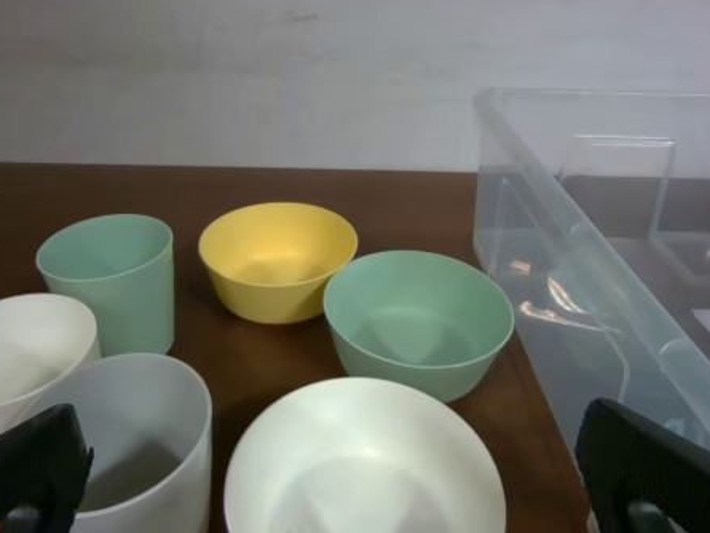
Prompt: What's the left-right separation from the fingertips to the white bowl @ 359,460?
Response: right by 0.5 in

Prompt: Do we move right or left to line up with the yellow bowl @ 275,246?
(A) right
(B) left
Response: B

Prompt: Could you estimate how far the white bowl @ 359,460 is from the camera?
(A) 5.0 in
(B) 10.8 in
Response: B

Prompt: Along the line the hand is pointing, how far ahead of the fingertips does the yellow bowl @ 275,246 lie?
(A) 24.6 in
(B) 13.0 in
Response: B

Prompt: Relative to the claw's center line in the wrist camera, how far up or down is the white bowl @ 359,460?
(A) up by 5.9 in
(B) down by 5.9 in
Response: B

